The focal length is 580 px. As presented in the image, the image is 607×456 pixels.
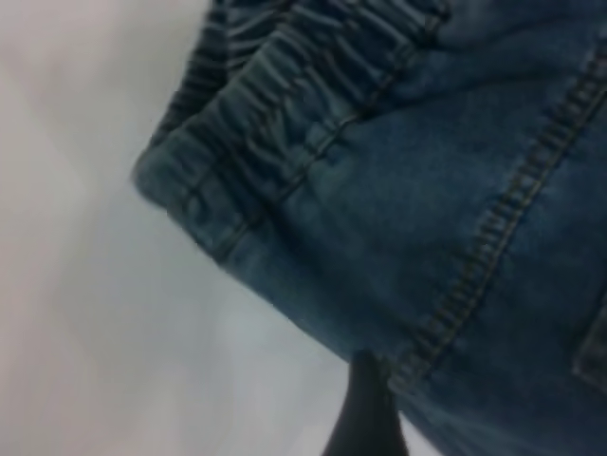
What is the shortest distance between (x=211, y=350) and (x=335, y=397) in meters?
0.062

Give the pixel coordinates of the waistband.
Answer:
[285, 124]

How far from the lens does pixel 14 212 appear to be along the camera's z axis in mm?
295

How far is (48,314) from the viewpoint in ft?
0.980

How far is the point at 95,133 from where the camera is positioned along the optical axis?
10.76 inches

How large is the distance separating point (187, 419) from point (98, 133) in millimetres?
142

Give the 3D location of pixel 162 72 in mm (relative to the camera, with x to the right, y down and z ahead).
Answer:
(-61, -72, 260)

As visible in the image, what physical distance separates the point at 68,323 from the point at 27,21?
149 millimetres

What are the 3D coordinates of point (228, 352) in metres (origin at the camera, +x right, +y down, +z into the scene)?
(-0.033, 0.056, 0.271)

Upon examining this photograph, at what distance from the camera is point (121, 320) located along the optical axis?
28.6 cm

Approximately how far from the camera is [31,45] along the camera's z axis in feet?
0.916

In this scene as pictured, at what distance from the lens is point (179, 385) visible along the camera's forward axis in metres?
0.280

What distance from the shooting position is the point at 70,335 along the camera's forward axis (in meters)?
0.297

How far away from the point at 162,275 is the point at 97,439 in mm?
96

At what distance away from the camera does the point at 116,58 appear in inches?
10.46
